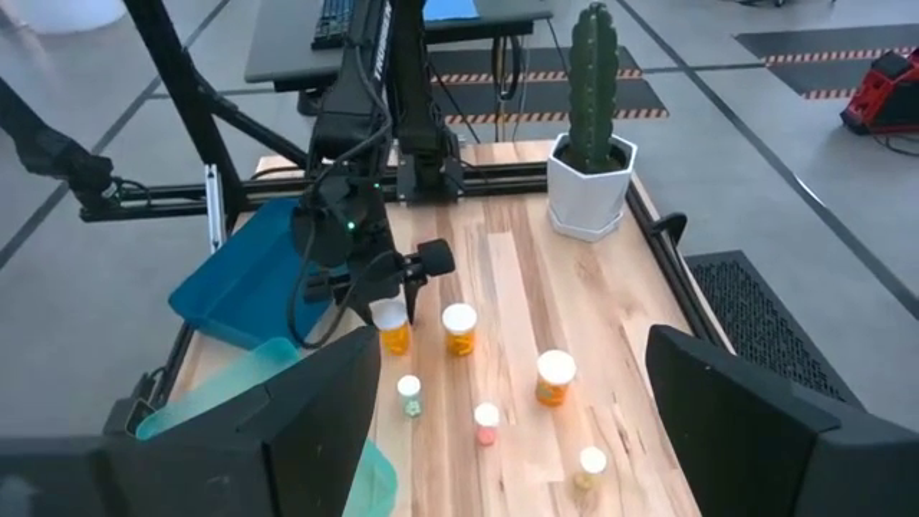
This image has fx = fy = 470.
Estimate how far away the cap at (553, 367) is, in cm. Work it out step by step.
Physical size: about 4.7 cm
Edge pixels: (537, 367), (576, 367)
Size in pixels = 576 - 537 = 39 px
Distance = focal length * physical size / size in pixels = 470 * 4.7 / 39 = 56.6 cm
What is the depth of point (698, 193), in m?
2.381
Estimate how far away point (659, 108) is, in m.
3.006
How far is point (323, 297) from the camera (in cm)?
54.8
